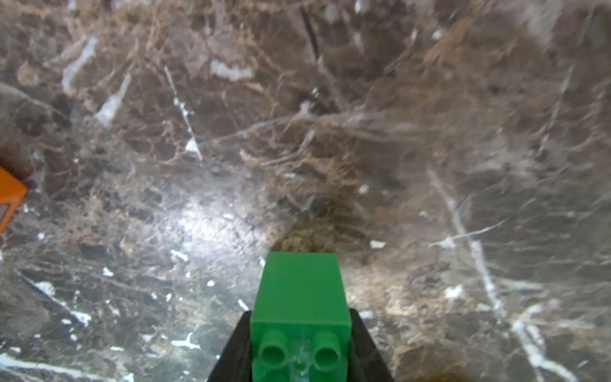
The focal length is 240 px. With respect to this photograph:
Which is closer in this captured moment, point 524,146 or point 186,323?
point 524,146

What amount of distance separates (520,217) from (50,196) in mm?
208

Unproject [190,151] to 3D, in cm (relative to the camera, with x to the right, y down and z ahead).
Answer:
(-4.8, -1.5, 9.9)

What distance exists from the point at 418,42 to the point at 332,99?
35 millimetres

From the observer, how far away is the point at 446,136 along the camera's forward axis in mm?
96

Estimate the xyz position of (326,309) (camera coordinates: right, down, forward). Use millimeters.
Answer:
(7, 37, 81)

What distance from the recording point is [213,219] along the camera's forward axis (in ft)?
0.356

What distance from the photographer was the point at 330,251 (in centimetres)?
11.3

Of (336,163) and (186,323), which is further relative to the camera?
(186,323)

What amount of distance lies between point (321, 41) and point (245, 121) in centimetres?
3.9

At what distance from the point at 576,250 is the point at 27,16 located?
0.240 metres

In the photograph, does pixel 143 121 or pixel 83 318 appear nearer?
pixel 143 121

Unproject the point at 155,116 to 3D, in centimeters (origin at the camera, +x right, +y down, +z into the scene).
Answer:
(-6.0, -2.8, 9.5)

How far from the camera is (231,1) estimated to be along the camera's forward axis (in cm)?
8.2

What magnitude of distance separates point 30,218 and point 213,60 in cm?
11.2

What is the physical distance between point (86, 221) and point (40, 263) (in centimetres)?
3.7

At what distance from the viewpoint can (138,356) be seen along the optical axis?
0.136 metres

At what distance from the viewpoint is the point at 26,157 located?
0.100m

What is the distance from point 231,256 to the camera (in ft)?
0.376

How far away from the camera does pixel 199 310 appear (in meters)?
0.125

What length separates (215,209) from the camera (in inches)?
4.21
